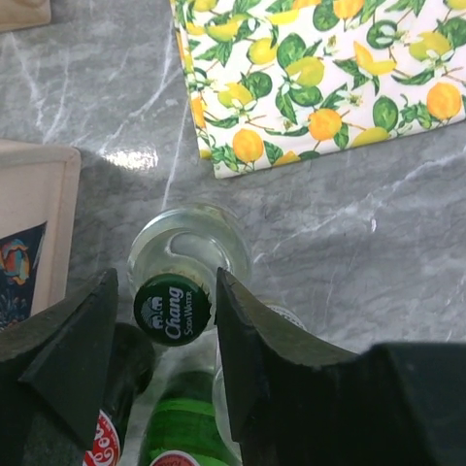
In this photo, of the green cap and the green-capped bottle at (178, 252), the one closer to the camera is the green cap.
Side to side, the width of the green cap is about three centimetres.
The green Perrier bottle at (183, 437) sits twenty-three centimetres from the camera.
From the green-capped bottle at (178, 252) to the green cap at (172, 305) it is four centimetres.
